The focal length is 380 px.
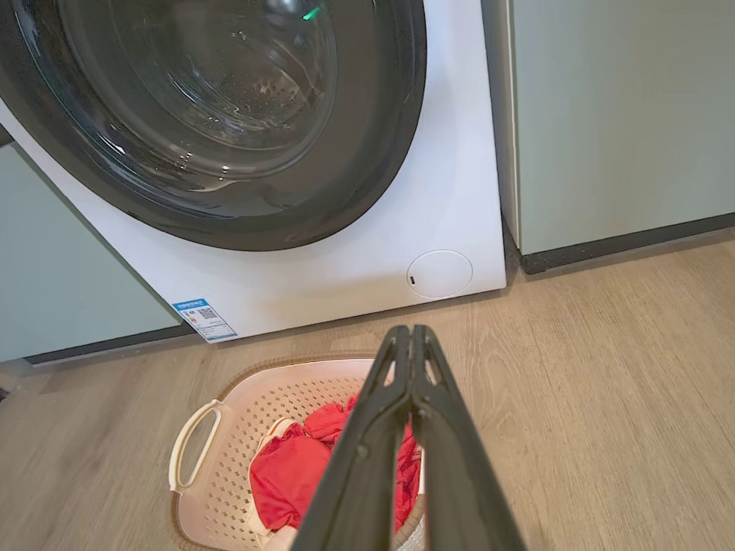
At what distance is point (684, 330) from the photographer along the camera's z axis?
0.524 metres

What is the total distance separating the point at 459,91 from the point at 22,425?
109.9cm

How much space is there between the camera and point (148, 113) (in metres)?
0.504

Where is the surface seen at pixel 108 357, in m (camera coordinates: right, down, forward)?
(-0.606, 0.191, 0.936)

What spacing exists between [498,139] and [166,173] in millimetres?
464

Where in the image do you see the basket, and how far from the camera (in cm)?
[277, 391], 56.0 cm

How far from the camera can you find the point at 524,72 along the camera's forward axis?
1.441 feet

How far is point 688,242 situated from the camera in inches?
25.20

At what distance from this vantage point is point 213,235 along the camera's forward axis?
0.567 metres

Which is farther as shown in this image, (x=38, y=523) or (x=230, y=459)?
(x=38, y=523)

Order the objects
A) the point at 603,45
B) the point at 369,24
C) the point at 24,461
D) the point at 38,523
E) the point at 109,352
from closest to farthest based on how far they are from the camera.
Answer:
the point at 369,24
the point at 603,45
the point at 38,523
the point at 24,461
the point at 109,352

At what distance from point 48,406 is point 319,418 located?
0.723 metres

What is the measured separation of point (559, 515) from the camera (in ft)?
1.373

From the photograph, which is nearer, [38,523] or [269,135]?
[269,135]

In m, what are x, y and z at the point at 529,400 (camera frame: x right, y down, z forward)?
(0.234, 0.183, 0.530)

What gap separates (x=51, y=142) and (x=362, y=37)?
1.312ft

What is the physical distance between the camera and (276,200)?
0.532 meters

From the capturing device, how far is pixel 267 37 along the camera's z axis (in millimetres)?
434
